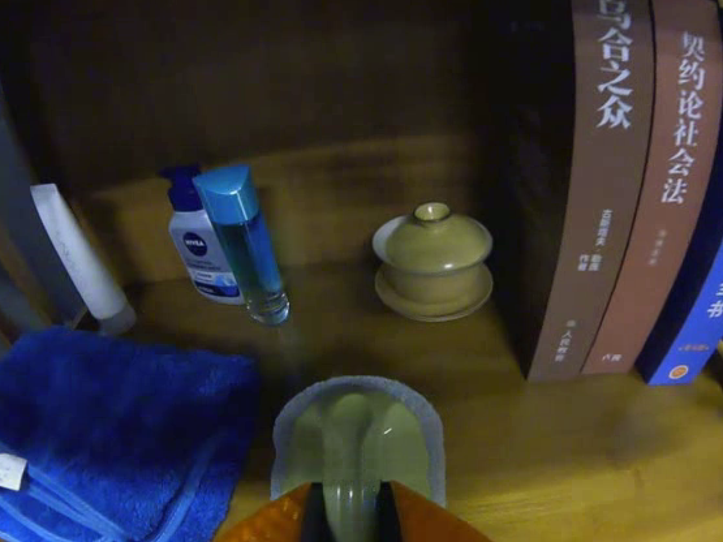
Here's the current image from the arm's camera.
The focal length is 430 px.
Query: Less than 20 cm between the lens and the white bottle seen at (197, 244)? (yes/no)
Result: No.
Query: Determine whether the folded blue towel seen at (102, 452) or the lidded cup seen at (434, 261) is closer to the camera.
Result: The folded blue towel.
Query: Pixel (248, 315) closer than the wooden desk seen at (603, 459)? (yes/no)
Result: No.
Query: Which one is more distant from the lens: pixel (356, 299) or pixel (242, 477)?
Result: Pixel (356, 299).
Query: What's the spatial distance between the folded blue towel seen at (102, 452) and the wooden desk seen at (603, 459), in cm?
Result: 27.1 cm.
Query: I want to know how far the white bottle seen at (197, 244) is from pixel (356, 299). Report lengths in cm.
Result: 13.5 cm.
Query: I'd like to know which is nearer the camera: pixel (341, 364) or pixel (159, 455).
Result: Pixel (159, 455).
